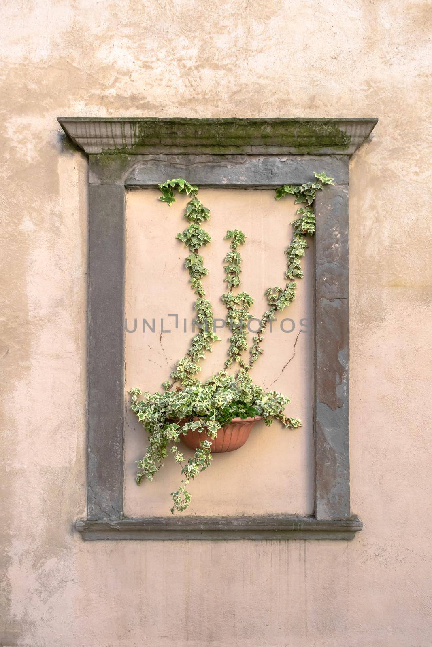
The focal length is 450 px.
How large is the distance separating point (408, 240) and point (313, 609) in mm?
2438

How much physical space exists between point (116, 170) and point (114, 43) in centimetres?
86

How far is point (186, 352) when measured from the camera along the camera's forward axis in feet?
9.68

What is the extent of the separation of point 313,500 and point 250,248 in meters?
1.69

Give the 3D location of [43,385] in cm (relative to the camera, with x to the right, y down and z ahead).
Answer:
(-112, 40, 293)

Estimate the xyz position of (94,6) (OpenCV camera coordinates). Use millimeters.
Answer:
(-796, -2089, 2967)

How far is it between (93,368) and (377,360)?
6.03 feet

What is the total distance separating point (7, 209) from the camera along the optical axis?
2949 millimetres

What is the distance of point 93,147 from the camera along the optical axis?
9.49ft

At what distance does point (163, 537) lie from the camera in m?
2.86

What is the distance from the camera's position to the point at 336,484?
113 inches

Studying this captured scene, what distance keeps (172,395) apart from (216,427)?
355mm

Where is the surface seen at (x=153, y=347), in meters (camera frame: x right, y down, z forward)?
(-0.41, 0.16, 2.96)

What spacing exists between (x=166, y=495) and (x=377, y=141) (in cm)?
269

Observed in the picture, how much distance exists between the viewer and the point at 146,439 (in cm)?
293

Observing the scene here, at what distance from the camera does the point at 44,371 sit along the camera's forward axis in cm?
293

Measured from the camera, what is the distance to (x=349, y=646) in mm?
2842

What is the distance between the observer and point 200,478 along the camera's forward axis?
2914 mm
